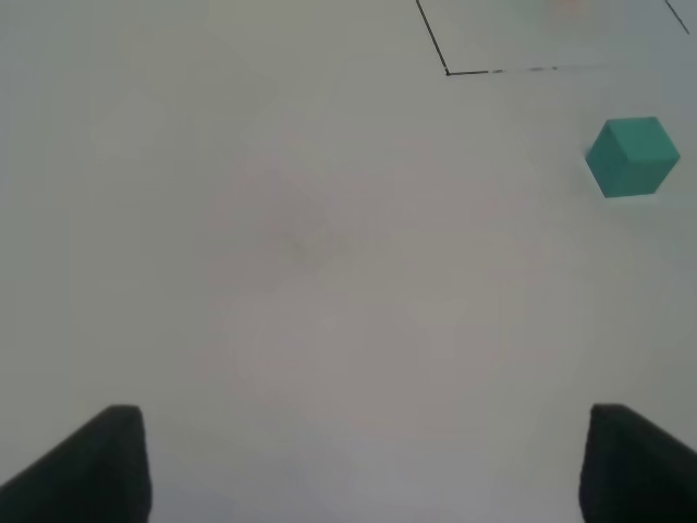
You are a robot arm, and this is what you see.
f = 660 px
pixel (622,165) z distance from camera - 0.458 m.
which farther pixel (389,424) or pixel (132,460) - Pixel (389,424).
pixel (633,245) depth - 0.456 m.
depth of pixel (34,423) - 0.342 m.
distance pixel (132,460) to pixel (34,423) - 0.283 m.
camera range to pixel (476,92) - 0.534 m.
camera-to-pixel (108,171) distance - 0.448 m.
